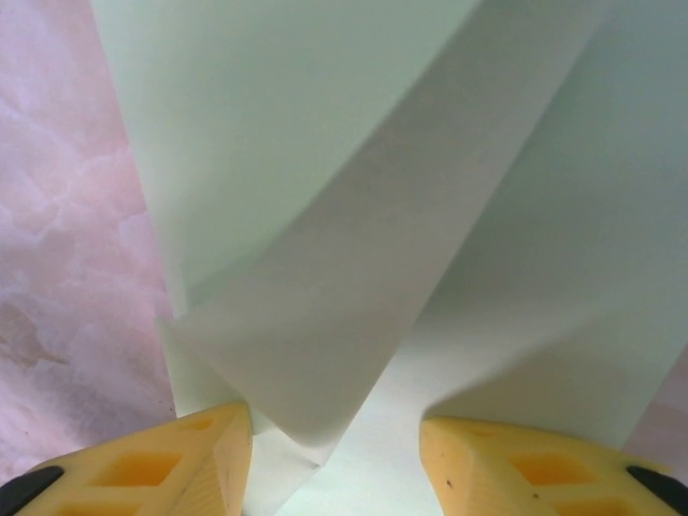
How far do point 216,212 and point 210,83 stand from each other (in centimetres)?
2.3

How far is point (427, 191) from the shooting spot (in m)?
0.061

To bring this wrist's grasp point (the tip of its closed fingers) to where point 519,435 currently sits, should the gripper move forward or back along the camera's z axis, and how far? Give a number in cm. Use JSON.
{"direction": "back", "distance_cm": 2.0}

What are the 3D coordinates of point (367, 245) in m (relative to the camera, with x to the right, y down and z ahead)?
(0.004, -0.003, 0.068)

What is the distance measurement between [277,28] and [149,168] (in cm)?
3.9

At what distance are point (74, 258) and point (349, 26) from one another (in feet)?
0.303

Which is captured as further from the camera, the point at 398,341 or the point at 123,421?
the point at 123,421

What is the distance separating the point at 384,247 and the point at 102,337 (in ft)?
0.320

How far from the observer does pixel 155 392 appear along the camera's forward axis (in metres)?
0.127

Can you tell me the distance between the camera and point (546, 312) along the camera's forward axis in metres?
0.064

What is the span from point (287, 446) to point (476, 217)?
75mm

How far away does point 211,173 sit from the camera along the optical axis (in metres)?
0.075

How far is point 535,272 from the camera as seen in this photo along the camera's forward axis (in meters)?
0.062

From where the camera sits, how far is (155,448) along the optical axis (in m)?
0.070

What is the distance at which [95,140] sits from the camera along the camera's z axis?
0.274ft

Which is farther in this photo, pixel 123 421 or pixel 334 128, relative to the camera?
pixel 123 421

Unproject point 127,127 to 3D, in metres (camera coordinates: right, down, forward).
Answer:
(-0.041, -0.025, 0.079)

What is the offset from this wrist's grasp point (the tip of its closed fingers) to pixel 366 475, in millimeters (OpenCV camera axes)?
(5, 17, 10)

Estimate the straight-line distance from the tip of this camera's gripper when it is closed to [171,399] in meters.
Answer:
0.061

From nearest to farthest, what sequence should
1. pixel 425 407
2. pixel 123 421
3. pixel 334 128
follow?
1. pixel 334 128
2. pixel 425 407
3. pixel 123 421

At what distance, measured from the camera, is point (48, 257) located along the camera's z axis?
0.368 feet

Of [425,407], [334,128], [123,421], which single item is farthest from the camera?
[123,421]

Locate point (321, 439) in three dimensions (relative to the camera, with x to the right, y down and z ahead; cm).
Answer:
(-0.5, 4.1, 9.9)

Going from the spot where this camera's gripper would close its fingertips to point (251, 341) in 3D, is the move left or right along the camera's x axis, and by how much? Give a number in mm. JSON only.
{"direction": "left", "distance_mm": 21}

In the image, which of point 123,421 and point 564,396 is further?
point 123,421

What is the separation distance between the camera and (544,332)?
6.6cm
